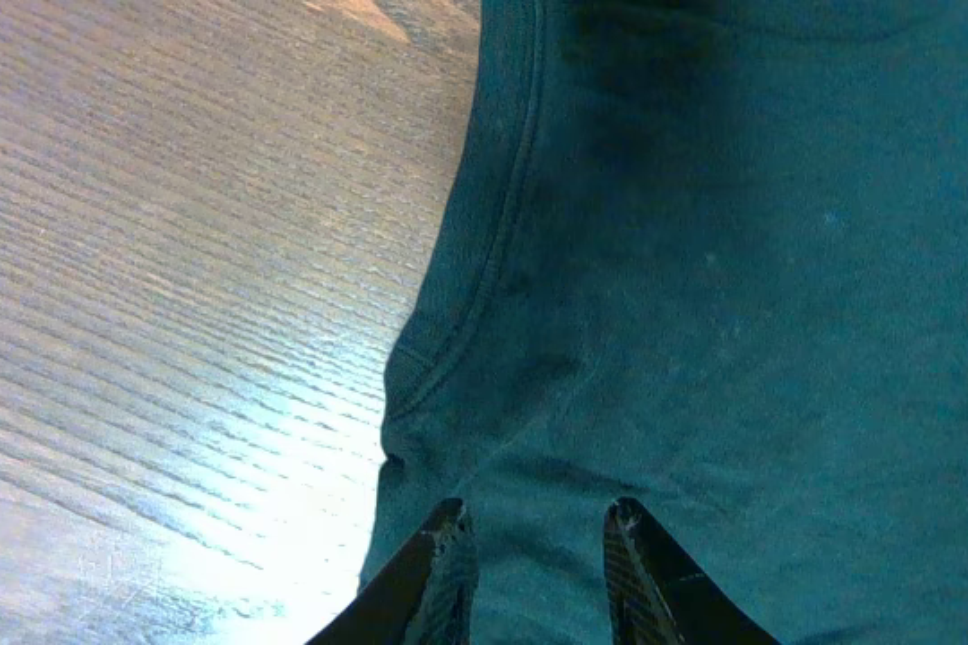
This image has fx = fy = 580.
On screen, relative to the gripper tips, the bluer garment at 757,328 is higher.
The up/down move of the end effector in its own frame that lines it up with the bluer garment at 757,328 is 2 cm down.
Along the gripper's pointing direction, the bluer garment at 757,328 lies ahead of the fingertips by 12 cm.
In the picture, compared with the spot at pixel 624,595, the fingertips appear higher.
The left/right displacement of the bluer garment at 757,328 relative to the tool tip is 8 cm to the right.
